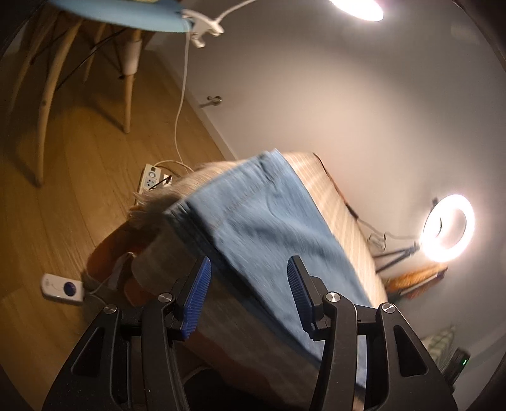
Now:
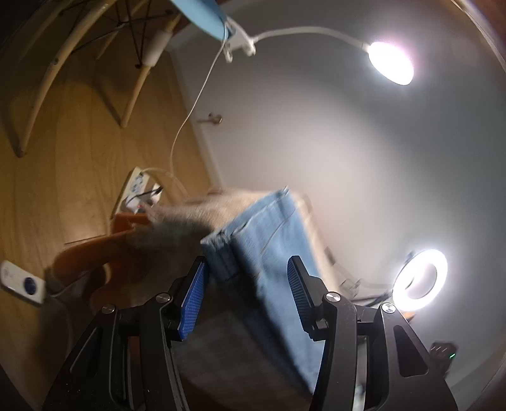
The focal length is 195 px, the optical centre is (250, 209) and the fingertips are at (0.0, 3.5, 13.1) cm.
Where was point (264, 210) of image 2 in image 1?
[237, 175]
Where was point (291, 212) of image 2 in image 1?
[276, 172]
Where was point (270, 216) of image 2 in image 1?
[246, 179]
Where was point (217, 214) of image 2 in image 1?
[186, 187]
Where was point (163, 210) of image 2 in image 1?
[148, 194]
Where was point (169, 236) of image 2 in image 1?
[156, 213]
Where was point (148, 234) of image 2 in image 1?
[142, 216]
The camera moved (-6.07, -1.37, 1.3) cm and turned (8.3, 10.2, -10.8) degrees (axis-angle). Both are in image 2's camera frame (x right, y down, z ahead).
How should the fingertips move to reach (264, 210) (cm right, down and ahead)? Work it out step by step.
Same point in image 1: (237, 175)
Lens distortion: small
Without the rotation = (237, 175) rotated by (-8.3, -10.2, 10.8) degrees = (206, 198)
Shift in x = 206 − 264 = -58 px
Pixels from centre = 206 − 250 = -44 px
Depth = (focal length × move right − pixels from centre × move ahead) ÷ shift = (195 × (-6.07) − (-44) × 1.3) ÷ (-58) = (-1183.65 − (-57.2)) ÷ (-58) = -1126.45 ÷ (-58) = 19.4 cm
Right of the camera = (x − centre x) × depth ÷ focal length = (264 − 250) × 19.4 ÷ 195 = 1.4 cm
Down from the camera = (y − centre y) × depth ÷ focal length = (210 − 209) × 19.4 ÷ 195 = 0.1 cm
From the fingertips = (right, down, depth) − fingertips = (1.4, 0.1, 19.4) − (0.0, 3.5, 13.1) = (1.4, -3.4, 6.3) cm
Between the fingers? no
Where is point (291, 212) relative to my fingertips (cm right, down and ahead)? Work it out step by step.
Same point in image 1: (276, 172)
Lens distortion: small
Without the rotation = (276, 172) rotated by (-8.3, -10.2, 10.8) degrees = (245, 203)
Shift in x = 245 − 291 = -46 px
Pixels from centre = 245 − 250 = -5 px
Depth = (focal length × move right − pixels from centre × move ahead) ÷ shift = (195 × (-6.07) − (-5) × 1.3) ÷ (-46) = (-1183.65 − (-6.5)) ÷ (-46) = -1177.15 ÷ (-46) = 25.6 cm
Right of the camera ≈ 5.5 cm
Down from the camera ≈ 0.3 cm
From the fingertips = (right, down, depth) − fingertips = (5.5, 0.3, 25.6) − (0.0, 3.5, 13.1) = (5.5, -3.2, 12.5) cm
Between the fingers? no
